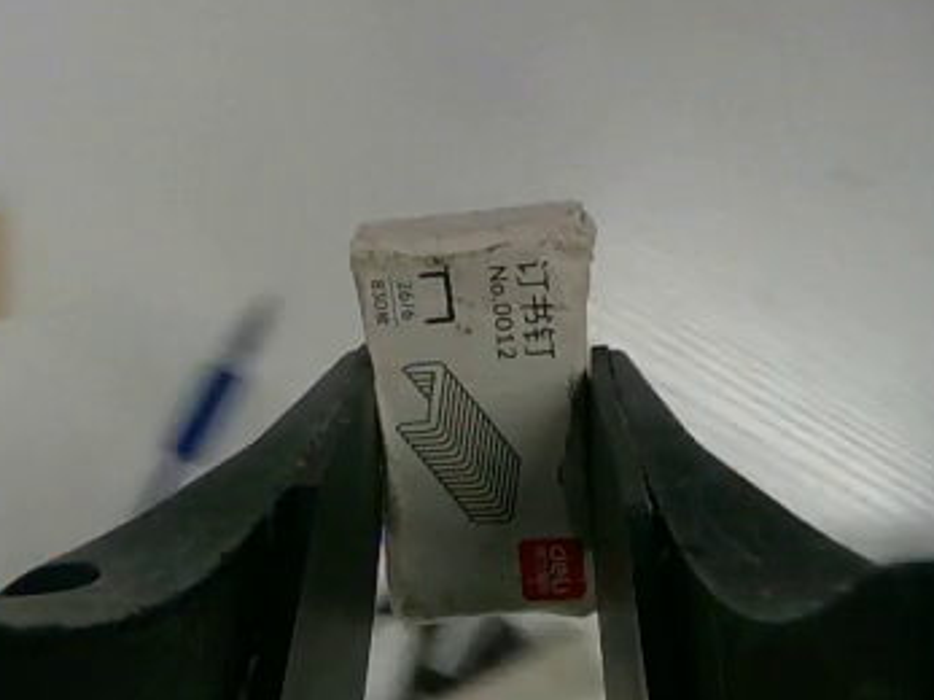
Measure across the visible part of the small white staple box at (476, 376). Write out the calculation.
Physical span ~ 5.3 cm
Opposite edges: (471, 214), (485, 612)
Span in pixels = sqrt((485 - 471)**2 + (612 - 214)**2) = 398 px
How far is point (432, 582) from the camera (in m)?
0.137
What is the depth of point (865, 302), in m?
0.334
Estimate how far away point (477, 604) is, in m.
0.140
